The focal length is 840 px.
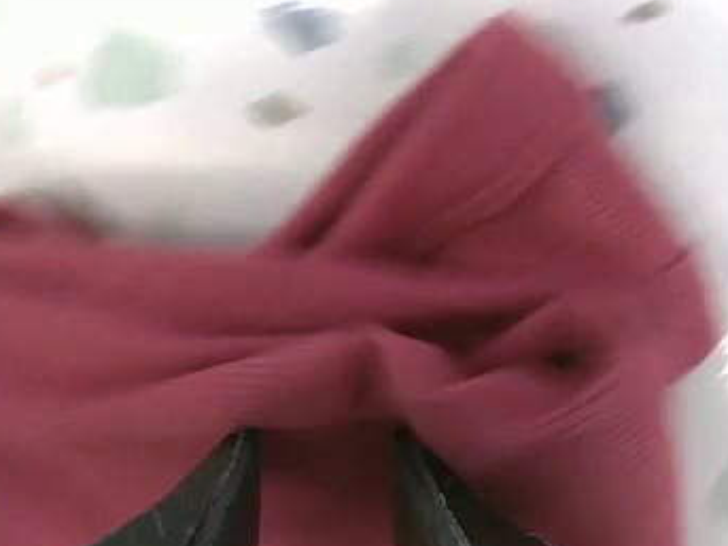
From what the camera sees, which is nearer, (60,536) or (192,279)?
(192,279)

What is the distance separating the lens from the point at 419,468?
4.77 inches

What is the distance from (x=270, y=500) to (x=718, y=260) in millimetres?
94

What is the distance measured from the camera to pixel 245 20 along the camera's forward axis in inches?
6.42

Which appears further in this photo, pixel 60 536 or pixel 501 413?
pixel 60 536

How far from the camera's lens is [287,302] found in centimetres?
15.1

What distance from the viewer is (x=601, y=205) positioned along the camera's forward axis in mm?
145

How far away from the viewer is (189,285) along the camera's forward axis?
15.6 centimetres

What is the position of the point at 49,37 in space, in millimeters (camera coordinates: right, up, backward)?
(-65, 48, -175)

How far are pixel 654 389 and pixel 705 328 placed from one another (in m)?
0.02

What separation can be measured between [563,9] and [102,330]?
10.2 cm

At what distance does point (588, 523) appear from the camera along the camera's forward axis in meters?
0.14

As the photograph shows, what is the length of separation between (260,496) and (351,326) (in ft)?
0.11

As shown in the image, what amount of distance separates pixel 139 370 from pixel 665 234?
0.325 feet

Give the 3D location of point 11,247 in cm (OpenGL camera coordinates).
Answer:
(-7.1, 0.5, -16.6)

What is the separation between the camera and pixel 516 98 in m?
0.14

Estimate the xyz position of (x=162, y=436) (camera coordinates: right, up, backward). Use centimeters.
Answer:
(-3.9, -3.2, -15.8)

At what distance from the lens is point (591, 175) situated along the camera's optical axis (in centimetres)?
14.5

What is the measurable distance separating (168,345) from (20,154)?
0.204ft

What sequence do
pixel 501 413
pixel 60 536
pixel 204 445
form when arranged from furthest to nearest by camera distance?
pixel 60 536 → pixel 204 445 → pixel 501 413

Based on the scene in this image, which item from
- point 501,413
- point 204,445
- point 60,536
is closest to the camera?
point 501,413

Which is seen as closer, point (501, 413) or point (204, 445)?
point (501, 413)

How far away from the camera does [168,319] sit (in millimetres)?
158
